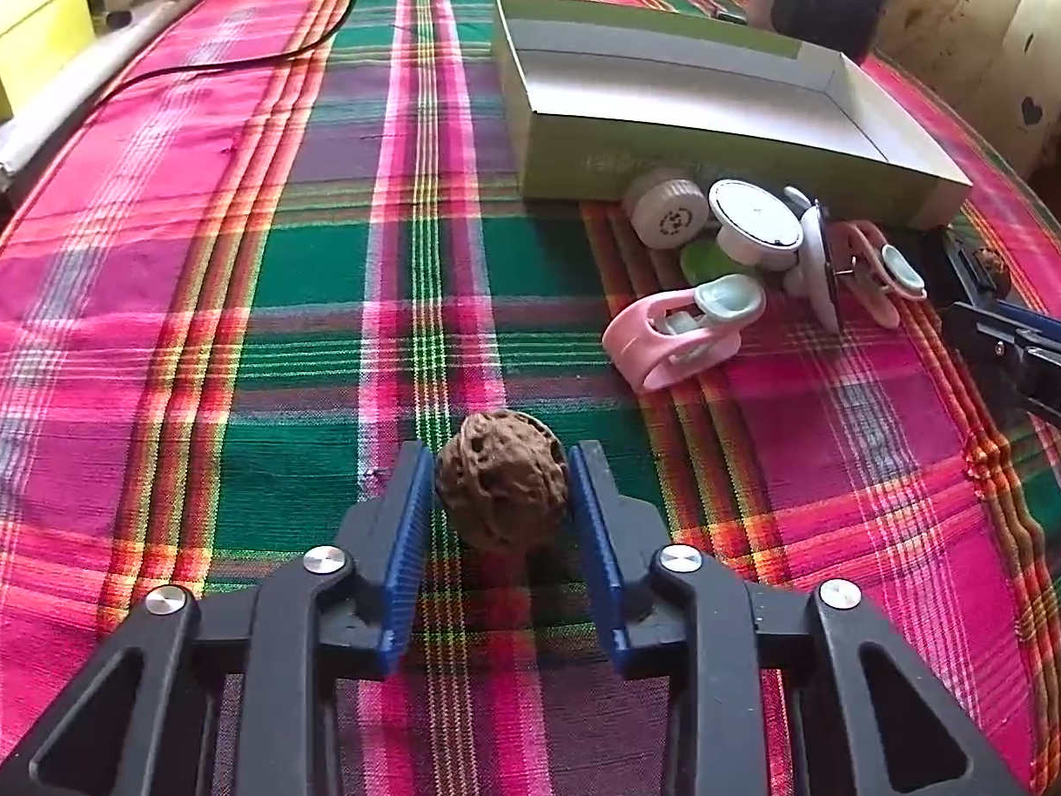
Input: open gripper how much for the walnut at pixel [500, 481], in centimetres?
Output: 2.7 cm
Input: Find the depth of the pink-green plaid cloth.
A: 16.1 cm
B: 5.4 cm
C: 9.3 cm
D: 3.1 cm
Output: A
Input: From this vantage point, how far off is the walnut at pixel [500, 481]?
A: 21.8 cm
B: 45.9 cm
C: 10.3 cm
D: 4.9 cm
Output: C
